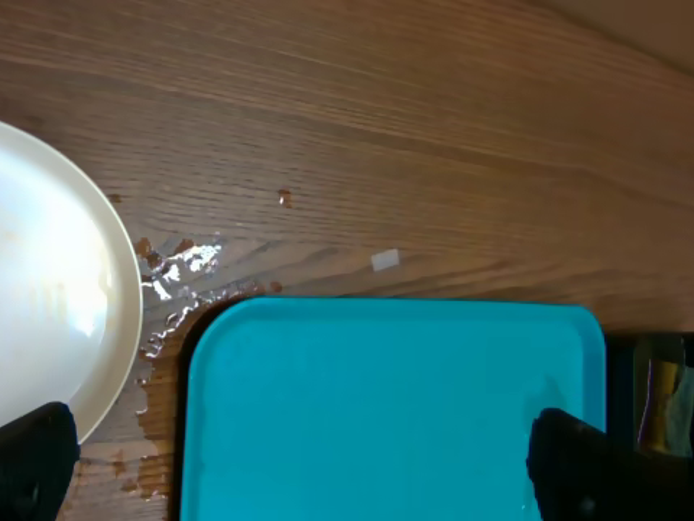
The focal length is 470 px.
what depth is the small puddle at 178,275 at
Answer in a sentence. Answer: The distance between the lens and the small puddle at 178,275 is 11.1 inches.
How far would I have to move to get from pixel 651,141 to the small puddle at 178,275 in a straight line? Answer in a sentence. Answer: Going straight from pixel 651,141 to the small puddle at 178,275 covers 22.5 inches.
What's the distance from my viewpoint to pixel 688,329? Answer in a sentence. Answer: In this image, the depth of pixel 688,329 is roughly 24.2 inches.
